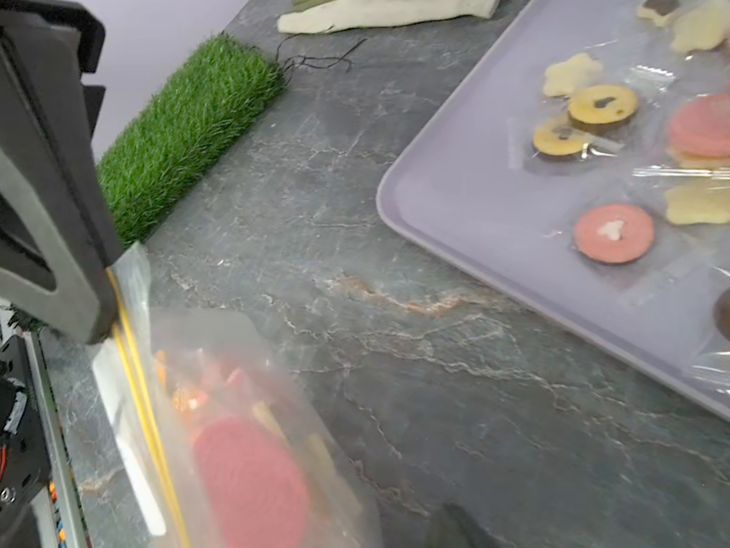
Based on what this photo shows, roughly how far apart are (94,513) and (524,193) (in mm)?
345

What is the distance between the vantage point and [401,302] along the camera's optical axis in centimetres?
32.7

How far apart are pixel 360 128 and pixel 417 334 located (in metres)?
0.183

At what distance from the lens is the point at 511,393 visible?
0.278 meters

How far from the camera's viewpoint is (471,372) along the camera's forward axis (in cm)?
28.9

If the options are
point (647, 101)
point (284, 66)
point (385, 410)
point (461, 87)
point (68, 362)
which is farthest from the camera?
point (284, 66)

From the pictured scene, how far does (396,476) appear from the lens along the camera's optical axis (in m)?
0.277

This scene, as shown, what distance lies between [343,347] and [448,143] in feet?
0.481

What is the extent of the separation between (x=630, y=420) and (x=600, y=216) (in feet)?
0.310

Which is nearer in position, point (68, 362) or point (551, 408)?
point (551, 408)

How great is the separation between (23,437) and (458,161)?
414 mm

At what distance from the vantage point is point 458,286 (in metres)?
0.316

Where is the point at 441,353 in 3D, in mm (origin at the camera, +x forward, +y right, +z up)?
(300, 37, -40)

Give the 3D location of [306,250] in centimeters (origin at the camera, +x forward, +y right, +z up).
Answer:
(38.0, -4.5, 1.7)

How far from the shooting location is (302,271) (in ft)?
1.219

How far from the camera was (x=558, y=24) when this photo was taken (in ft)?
1.249

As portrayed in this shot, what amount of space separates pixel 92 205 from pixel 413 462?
0.721ft

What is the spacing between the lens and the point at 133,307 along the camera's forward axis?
3.87 inches

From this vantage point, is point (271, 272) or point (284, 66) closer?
point (271, 272)

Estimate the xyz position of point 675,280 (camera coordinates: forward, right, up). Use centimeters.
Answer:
(27.2, 13.1, -0.2)

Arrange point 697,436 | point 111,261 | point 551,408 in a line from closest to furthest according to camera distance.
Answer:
point 111,261 → point 697,436 → point 551,408

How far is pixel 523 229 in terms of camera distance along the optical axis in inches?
12.36

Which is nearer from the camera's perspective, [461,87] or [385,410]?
[385,410]
